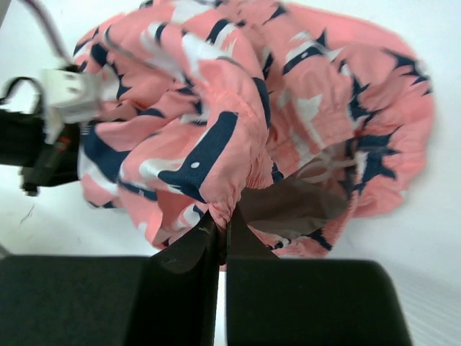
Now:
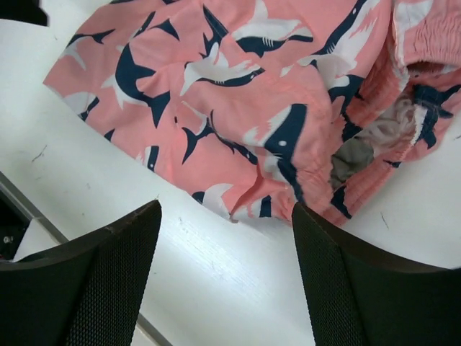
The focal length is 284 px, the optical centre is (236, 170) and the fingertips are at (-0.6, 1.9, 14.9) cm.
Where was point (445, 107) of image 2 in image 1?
[390, 147]
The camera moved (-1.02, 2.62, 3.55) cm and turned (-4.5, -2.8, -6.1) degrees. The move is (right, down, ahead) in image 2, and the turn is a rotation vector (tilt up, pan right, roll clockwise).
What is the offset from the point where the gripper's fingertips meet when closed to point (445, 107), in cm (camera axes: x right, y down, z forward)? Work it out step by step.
Same point in image 1: (390, 147)
Lens distortion: small
Without the rotation = (390, 147) rotated by (4.5, 2.8, 6.1) degrees = (413, 141)
Shift in y = 141 - 107 = 34 px
Pixels from centre = 141 - 170 = -29 px
Depth = (focal length * move down - pixels from centre * move ahead) / shift = (284 * 2.62 - (-29) * 3.55) / 34 = (744.08 - (-102.95)) / 34 = 847.03 / 34 = 24.9 cm
Right of the camera ~ 18.6 cm
Down from the camera ~ -5.6 cm
Offset = (right, down, depth) - fingertips = (18.6, -5.6, 24.9) - (-0.6, 1.9, 14.9) = (19.2, -7.5, 10.0) cm
Between the fingers? no
